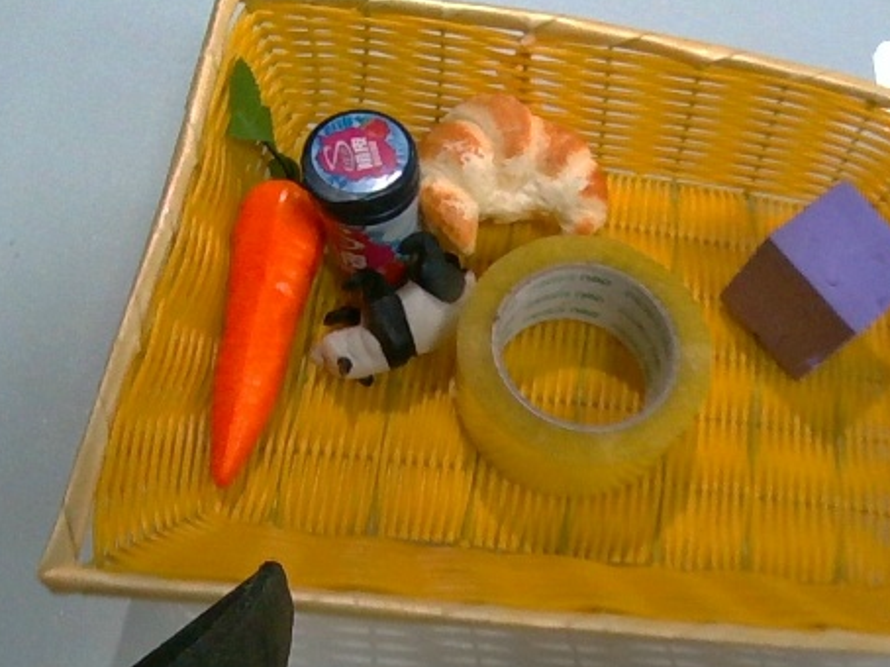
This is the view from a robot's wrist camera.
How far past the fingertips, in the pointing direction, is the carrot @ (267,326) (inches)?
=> 9.3 inches forward.
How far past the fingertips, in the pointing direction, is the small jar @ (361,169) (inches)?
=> 9.5 inches forward.
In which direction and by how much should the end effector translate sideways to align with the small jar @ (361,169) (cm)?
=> 7.3 centimeters left or so.
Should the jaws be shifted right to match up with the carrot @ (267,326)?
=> No.
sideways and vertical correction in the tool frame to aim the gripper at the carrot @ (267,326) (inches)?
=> The gripper should go 4.7 inches left and 2.4 inches down.
